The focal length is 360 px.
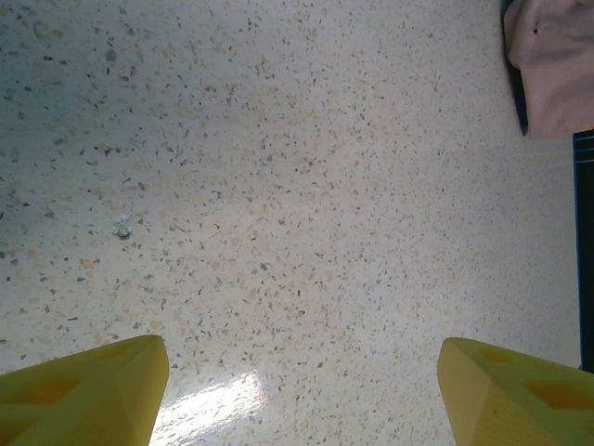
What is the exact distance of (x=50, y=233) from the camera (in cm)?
13.3

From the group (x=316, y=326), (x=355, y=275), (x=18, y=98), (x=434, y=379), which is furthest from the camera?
(x=434, y=379)

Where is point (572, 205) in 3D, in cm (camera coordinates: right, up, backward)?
(41.7, 2.5, -54.1)

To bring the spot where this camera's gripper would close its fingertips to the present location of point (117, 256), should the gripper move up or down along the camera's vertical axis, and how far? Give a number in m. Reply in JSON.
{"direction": "up", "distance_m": 0.020}

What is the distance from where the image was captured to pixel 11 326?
125mm

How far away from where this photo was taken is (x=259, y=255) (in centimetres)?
19.0

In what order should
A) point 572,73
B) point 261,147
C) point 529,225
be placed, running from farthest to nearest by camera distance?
point 529,225, point 572,73, point 261,147

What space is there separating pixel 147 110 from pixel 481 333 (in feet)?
1.144

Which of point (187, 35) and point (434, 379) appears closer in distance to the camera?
point (187, 35)

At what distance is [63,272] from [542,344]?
0.531 metres

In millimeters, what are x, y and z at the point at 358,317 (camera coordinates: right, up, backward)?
(41, -62, -238)

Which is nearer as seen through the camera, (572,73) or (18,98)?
(18,98)

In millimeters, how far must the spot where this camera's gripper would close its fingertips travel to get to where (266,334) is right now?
104

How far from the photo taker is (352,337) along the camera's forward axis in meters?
0.233

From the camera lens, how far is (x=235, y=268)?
0.181 meters

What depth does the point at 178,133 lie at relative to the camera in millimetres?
164

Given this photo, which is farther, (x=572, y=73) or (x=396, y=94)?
(x=572, y=73)

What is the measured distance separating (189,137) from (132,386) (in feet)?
0.387

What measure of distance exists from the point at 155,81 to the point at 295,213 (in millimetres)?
96

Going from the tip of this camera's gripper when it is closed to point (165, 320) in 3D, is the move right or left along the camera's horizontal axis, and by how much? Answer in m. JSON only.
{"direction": "left", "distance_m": 0.059}

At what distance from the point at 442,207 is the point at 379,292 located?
0.104 m

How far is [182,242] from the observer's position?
16.4 cm

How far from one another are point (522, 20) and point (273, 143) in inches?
13.24

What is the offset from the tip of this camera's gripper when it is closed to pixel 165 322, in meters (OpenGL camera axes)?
(-0.059, -0.010, -0.065)

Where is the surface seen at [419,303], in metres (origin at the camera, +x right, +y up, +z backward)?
(0.097, -0.063, -0.283)

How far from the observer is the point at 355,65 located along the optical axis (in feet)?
0.782

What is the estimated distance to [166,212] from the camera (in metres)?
0.160
